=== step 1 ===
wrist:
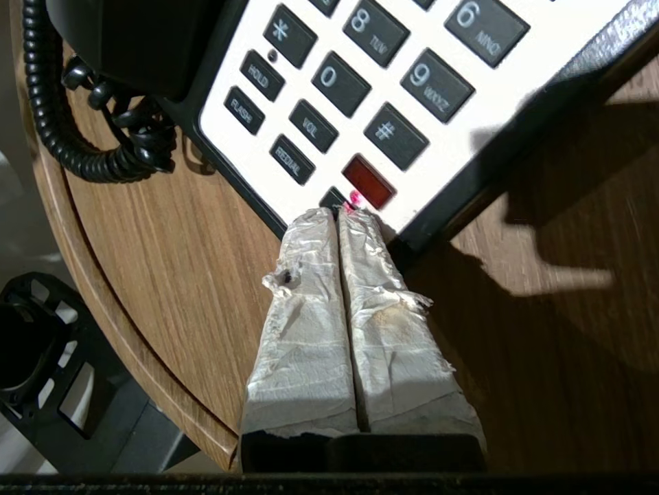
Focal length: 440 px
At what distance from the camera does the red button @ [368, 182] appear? 116 millimetres
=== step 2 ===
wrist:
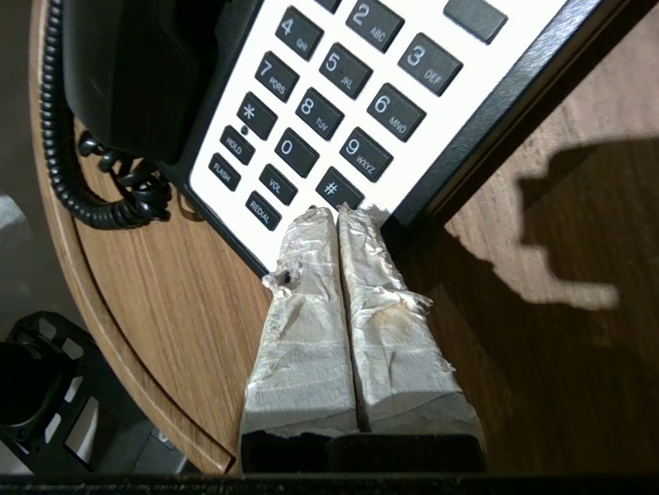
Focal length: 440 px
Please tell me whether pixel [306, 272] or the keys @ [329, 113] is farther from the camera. The keys @ [329, 113]
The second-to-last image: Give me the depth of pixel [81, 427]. 426 millimetres
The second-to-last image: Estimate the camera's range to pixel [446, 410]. 74 millimetres
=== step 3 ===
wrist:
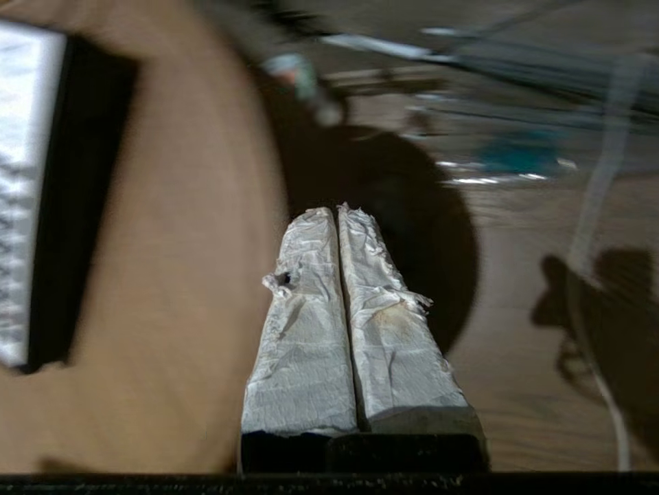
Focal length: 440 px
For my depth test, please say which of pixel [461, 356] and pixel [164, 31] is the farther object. Pixel [461, 356]
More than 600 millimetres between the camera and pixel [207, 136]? No
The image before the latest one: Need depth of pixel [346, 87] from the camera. 127 millimetres
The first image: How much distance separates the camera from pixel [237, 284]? 189 millimetres
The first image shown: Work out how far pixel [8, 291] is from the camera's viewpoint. 465 millimetres
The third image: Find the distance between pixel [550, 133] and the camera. 592 millimetres
